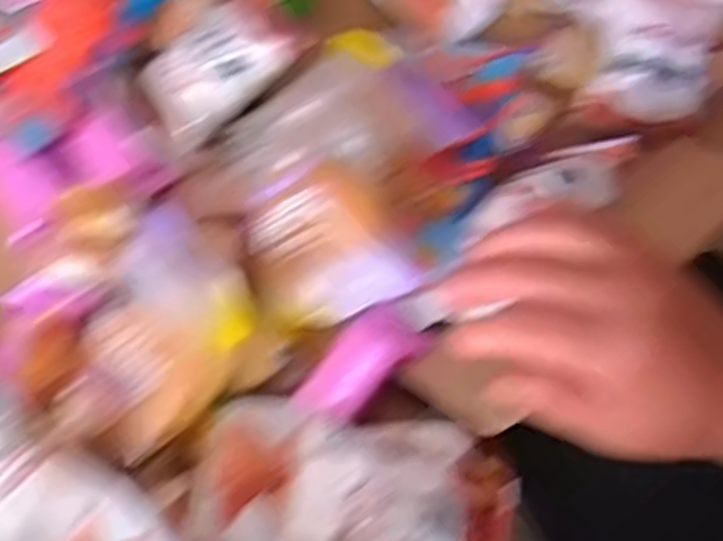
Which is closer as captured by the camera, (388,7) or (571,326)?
(571,326)

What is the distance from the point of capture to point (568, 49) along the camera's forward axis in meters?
0.57

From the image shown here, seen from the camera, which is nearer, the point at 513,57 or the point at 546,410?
the point at 546,410

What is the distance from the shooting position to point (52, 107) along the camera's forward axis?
52.0 centimetres

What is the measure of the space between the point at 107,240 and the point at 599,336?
252 mm

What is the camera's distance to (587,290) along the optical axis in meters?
0.37

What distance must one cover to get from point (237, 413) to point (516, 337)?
15.1 centimetres

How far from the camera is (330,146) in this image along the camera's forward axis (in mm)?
493

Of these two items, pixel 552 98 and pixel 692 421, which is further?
pixel 552 98

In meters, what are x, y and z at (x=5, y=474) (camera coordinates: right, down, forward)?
(-0.158, 0.091, 0.417)

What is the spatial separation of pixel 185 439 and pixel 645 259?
238 mm

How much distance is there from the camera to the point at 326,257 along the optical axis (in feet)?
1.49

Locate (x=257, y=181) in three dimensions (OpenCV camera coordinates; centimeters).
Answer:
(-5.6, -4.8, 49.9)

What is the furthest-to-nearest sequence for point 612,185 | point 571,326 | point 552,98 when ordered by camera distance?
point 552,98 → point 612,185 → point 571,326

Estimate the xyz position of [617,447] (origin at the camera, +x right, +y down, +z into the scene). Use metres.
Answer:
(0.110, 0.076, 0.386)

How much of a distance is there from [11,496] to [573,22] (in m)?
0.42

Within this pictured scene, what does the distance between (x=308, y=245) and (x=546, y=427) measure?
14.6cm

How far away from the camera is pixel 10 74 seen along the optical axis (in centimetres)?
55.3

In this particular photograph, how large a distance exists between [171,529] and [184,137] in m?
0.21

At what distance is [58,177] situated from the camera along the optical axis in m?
0.53

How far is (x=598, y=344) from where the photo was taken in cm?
36.9

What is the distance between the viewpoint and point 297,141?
1.628 ft

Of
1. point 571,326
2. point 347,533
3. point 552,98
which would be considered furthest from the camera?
point 552,98
